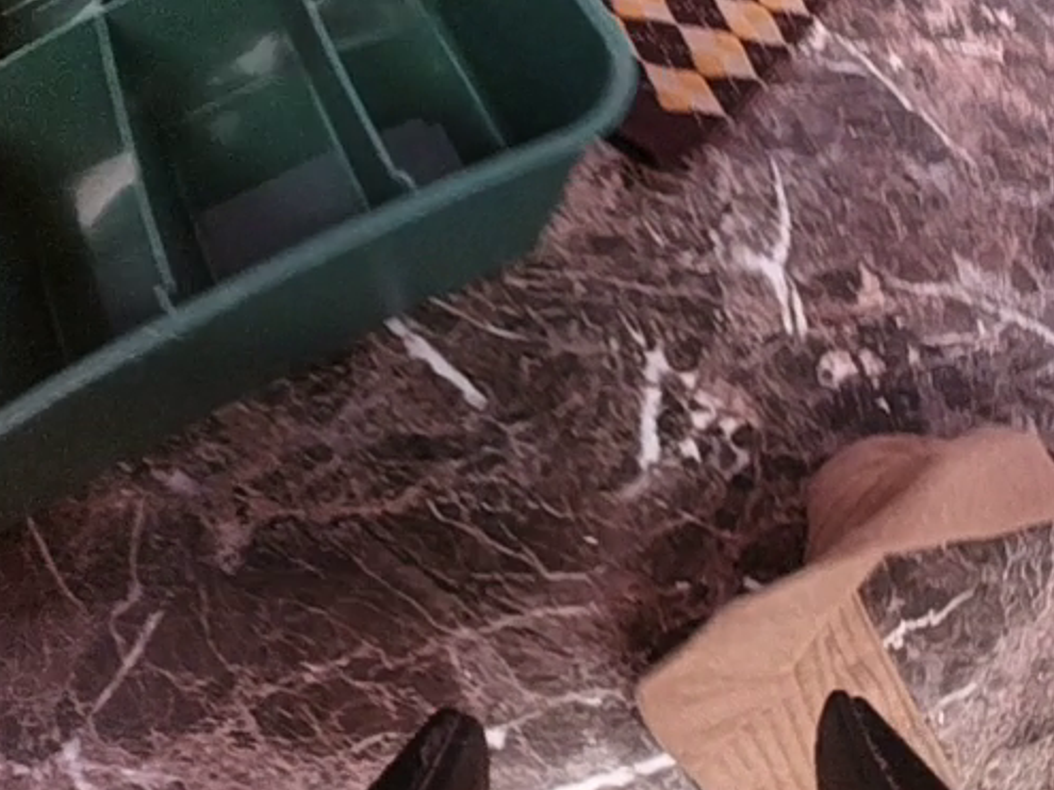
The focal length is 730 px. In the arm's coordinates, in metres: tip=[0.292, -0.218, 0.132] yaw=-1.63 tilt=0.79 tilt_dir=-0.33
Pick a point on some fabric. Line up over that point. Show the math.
Fabric: at (718, 3)
Where the gripper would land: (542, 660)
Error right in the picture ≈ 0.065 m
Error up in the picture ≈ 0.253 m
Picture right, in the arm's axes = (cos(yaw), sin(yaw)) = (cos(-1.63), sin(-1.63)) = (-0.059, -0.998)
Picture up, in the arm's axes = (-sin(yaw), cos(yaw)) = (0.998, -0.059)
Move = error right · picture right + error up · picture up = 0.065 · (-0.059, -0.998) + 0.253 · (0.998, -0.059) = (0.249, -0.080) m
Goal = tip + move = (0.292, -0.218) + (0.249, -0.080) = (0.541, -0.298) m
Distance to move = √(0.249² + (-0.080)²) = 0.262 m
Lined up before the move (within 0.02 m)? 0.262 ≥ 0.02, so no
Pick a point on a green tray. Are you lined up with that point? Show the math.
Green tray: at (192, 120)
Where the gripper would land: (542, 660)
Error right in the picture ≈ -0.134 m
Error up in the picture ≈ 0.173 m
Picture right, in the arm's axes = (cos(yaw), sin(yaw)) = (cos(-1.63), sin(-1.63)) = (-0.059, -0.998)
Picture up, in the arm's axes = (-sin(yaw), cos(yaw)) = (0.998, -0.059)
Move = error right · picture right + error up · picture up = -0.134 · (-0.059, -0.998) + 0.173 · (0.998, -0.059) = (0.181, 0.124) m
Goal = tip + move = (0.292, -0.218) + (0.181, 0.124) = (0.473, -0.094) m
Distance to move = √(0.181² + 0.124²) = 0.219 m
Lined up (within 0.02 m)? 0.219 ≥ 0.02, so no
